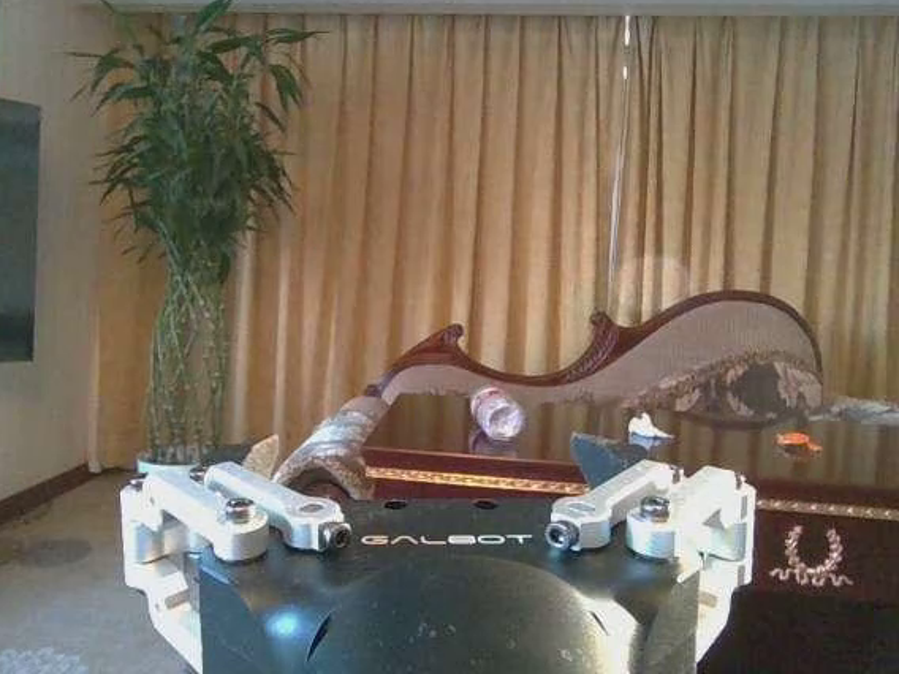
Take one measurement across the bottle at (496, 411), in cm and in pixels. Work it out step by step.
Actual span ≈ 6.1 cm
Endpoints: (481, 427), (510, 398)
Span in the image = √((510 - 481)² + (427 - 398)²) = 41 px
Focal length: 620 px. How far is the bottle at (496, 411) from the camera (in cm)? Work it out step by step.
Distance from the camera = focal length · actual span / span in the image = 620 · 6.1 / 41 = 92.2 cm
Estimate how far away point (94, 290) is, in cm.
307.2
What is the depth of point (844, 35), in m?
2.800
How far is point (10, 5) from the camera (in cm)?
242.9
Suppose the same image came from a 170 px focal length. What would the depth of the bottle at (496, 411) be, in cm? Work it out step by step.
Distance from the camera = focal length · actual span / span in the image = 170 · 6.1 / 41 = 25.3 cm
